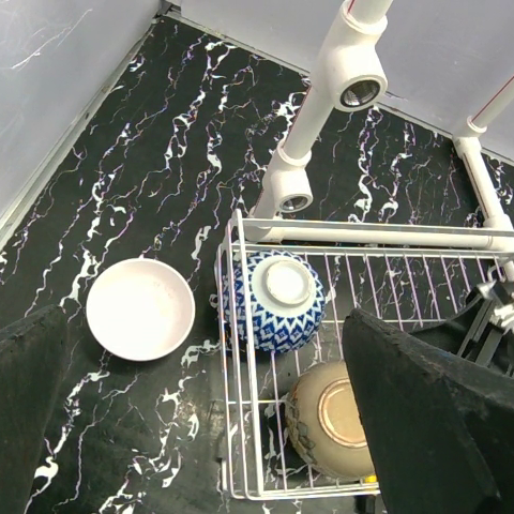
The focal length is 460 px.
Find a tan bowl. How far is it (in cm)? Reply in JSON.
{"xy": [321, 411], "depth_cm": 39.9}
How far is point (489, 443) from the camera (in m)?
0.072
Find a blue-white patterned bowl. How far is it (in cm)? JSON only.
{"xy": [287, 288], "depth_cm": 46.3}
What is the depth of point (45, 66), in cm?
52.1
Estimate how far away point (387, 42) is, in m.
0.684
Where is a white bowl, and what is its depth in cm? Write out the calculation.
Pixel: (141, 297)
Endpoints: (86, 309), (194, 309)
Apparent size = 194 - 86 = 108 px
Real size: about 11.1 cm
Distance = focal length * real size / apparent size = 460 * 11.1 / 108 = 47.3 cm
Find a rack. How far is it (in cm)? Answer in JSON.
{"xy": [404, 283], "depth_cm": 61.1}
